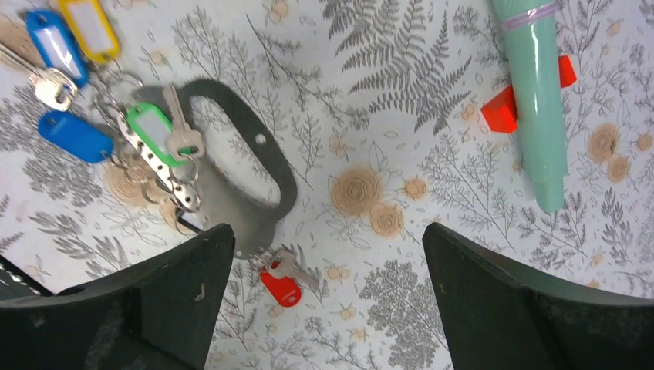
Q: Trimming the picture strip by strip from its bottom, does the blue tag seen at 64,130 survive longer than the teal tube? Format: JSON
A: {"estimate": "no"}
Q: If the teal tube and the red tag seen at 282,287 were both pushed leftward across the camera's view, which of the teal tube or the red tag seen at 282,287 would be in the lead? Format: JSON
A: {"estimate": "the red tag"}
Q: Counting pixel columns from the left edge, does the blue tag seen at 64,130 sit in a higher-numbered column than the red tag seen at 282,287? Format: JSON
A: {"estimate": "no"}
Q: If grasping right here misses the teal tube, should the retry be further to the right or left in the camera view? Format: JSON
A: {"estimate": "right"}
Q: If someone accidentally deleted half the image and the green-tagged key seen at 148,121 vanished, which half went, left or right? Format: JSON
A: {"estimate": "left"}
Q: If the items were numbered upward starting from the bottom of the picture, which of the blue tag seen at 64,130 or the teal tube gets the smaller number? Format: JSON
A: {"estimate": "the blue tag"}
